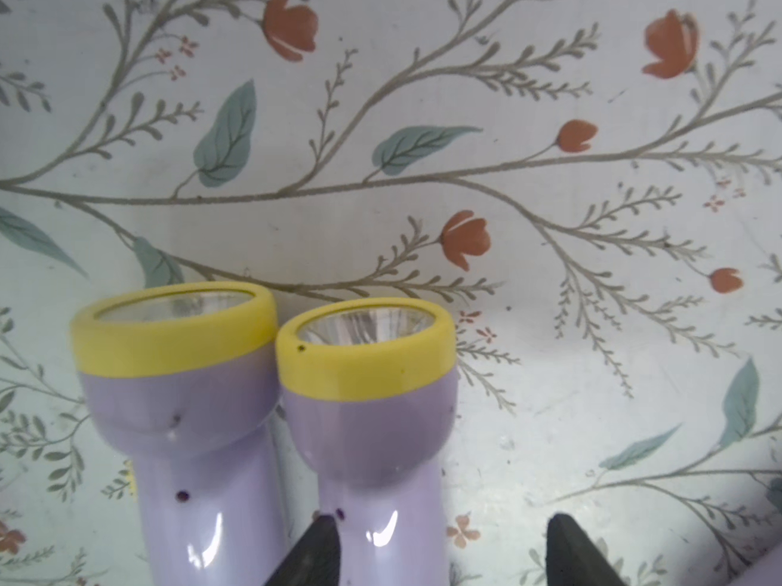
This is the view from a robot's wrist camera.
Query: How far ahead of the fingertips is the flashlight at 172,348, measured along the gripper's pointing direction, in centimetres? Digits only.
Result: 1.3
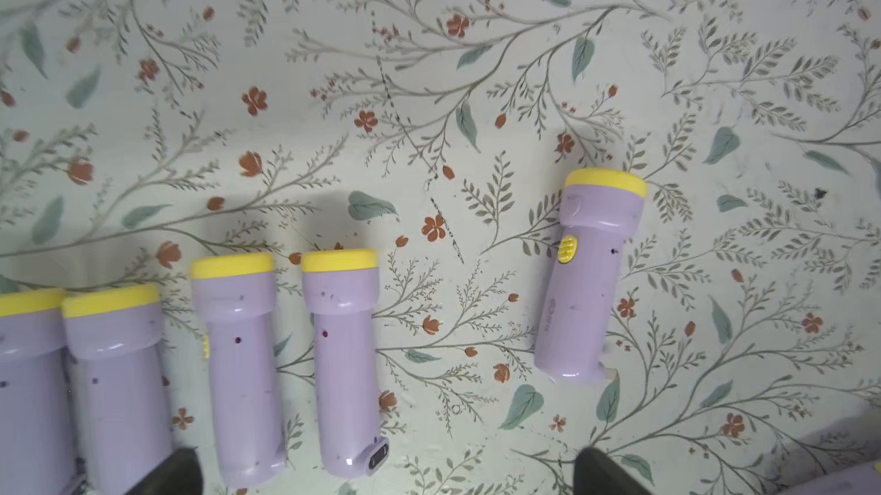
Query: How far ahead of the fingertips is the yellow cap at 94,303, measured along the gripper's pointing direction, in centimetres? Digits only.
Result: 10.1
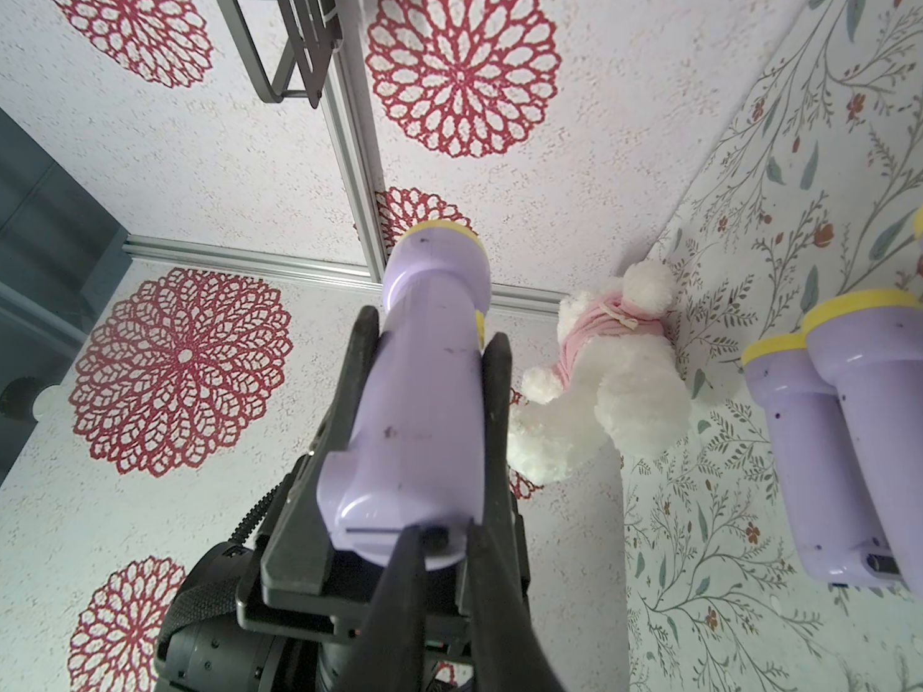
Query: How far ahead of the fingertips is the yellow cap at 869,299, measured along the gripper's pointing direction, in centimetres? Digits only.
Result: 12.0
